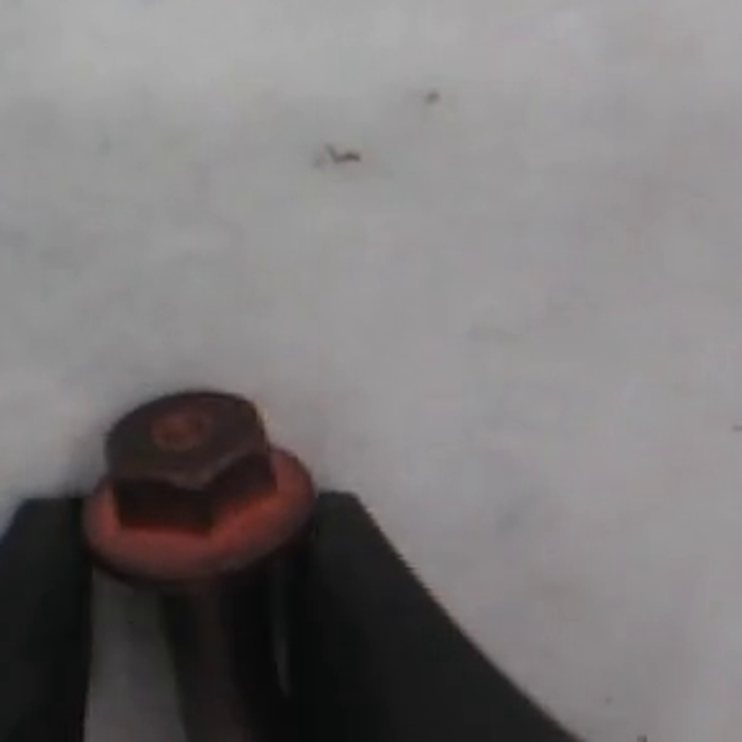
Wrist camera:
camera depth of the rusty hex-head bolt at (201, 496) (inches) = 3.8
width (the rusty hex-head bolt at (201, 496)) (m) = 0.016
